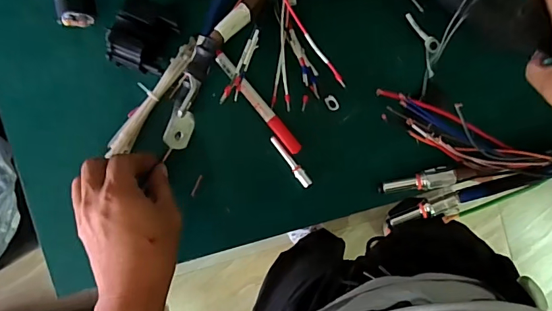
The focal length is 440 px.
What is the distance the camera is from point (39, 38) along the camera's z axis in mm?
403

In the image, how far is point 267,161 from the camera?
414 millimetres

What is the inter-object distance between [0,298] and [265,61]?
131.1 centimetres

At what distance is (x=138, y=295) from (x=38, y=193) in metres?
0.162

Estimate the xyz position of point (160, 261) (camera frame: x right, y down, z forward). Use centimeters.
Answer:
(-9.0, 8.3, 34.2)

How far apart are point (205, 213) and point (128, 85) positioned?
0.139 meters

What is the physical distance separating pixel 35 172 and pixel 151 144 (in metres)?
0.107

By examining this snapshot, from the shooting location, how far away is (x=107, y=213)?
0.334 m

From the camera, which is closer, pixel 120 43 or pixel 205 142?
pixel 120 43

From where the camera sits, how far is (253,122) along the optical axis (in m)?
0.410

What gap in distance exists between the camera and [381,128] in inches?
16.41

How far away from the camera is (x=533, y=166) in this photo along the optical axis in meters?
0.393

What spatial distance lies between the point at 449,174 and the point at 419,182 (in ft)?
0.098

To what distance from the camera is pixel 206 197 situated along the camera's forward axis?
416 mm

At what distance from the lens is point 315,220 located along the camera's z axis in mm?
409

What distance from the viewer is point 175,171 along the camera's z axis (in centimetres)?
41.1

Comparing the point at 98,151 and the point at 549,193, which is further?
the point at 549,193

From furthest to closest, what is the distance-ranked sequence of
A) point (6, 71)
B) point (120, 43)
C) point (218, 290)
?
point (218, 290) → point (6, 71) → point (120, 43)

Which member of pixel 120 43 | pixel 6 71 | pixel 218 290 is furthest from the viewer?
pixel 218 290

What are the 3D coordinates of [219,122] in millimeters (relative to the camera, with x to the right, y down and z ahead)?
(-53, -30, 411)

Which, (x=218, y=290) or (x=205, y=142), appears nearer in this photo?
(x=205, y=142)

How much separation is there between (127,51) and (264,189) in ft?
0.556

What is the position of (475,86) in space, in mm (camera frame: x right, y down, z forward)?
(197, -68, 422)
